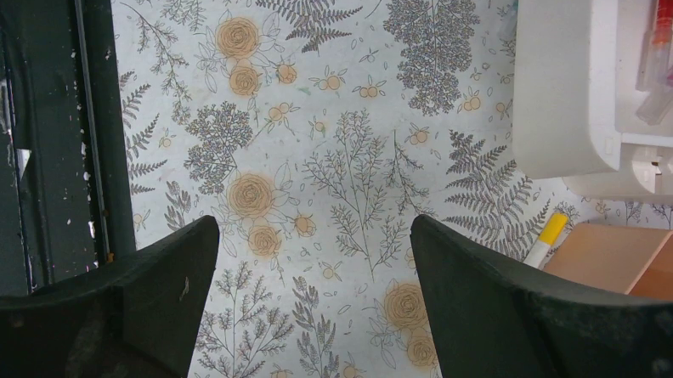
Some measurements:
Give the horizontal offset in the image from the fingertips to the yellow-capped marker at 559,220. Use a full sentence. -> To be in line with the yellow-capped marker at 559,220, the fingertips should slide 21.8cm right.
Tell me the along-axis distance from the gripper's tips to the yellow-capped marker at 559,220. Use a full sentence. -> Along where the gripper points, the separation between its tips and the yellow-capped marker at 559,220 is 9.9cm.
